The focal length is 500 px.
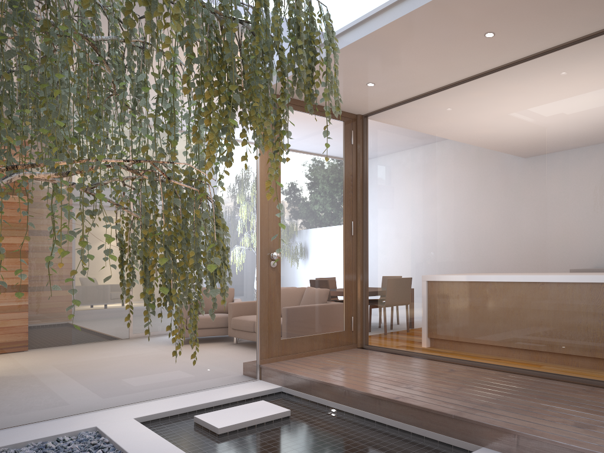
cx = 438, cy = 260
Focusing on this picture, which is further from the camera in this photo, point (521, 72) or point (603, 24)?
point (521, 72)

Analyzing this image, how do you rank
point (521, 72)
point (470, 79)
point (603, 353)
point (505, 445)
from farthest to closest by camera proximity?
point (470, 79), point (521, 72), point (603, 353), point (505, 445)

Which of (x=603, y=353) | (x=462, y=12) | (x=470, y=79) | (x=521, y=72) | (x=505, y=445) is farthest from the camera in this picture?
(x=470, y=79)

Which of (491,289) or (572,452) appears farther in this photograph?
(491,289)

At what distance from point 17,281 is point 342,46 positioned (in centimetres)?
266

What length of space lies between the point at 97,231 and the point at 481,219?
113 inches

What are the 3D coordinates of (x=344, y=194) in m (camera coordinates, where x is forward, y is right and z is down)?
(5.12, -1.02, -0.67)

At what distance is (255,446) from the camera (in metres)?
2.92

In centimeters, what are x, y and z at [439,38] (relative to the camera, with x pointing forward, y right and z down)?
(350, -4, -157)

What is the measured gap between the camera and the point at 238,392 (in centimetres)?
401

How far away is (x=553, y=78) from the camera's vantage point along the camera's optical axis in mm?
3700

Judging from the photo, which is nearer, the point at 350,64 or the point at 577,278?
the point at 577,278

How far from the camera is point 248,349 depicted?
4361 millimetres

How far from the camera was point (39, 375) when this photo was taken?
3.32 m

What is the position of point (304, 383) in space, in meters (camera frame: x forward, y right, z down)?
(3.94, -1.08, 0.98)

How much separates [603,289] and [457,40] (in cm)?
206

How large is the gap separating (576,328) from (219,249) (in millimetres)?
2588

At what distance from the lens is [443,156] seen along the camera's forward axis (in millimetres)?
4466

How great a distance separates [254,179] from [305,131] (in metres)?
0.73

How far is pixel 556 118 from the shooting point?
3680 mm

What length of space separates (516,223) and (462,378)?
1262 millimetres

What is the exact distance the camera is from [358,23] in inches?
137

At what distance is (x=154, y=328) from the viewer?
12.5ft
